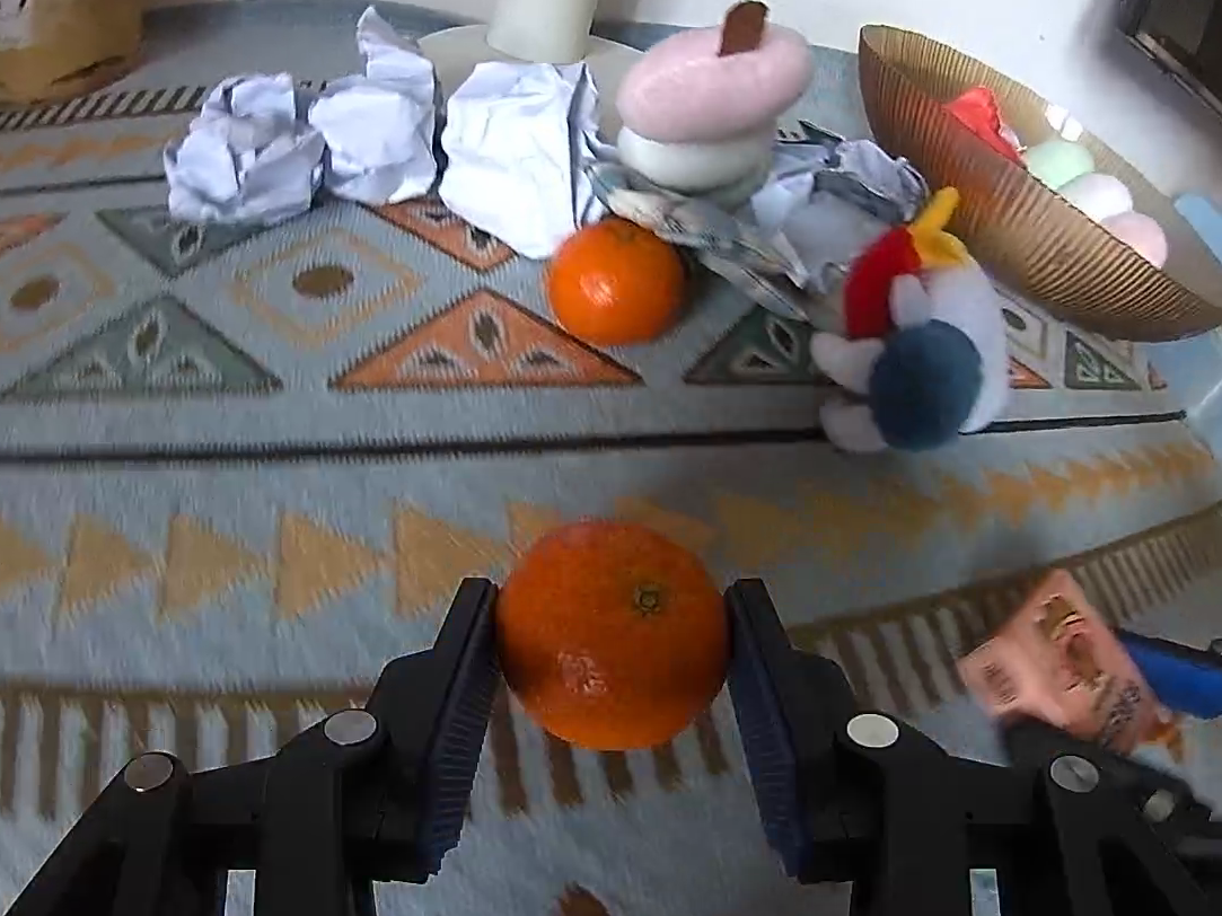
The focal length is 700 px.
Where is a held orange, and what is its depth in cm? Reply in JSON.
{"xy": [612, 633], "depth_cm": 10.0}
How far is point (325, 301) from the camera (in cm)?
18.7
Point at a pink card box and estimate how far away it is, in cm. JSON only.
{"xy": [1061, 669], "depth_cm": 14.4}
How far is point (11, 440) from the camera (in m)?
0.129
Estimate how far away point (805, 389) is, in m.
0.214
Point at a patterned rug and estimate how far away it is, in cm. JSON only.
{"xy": [50, 367], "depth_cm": 14.6}
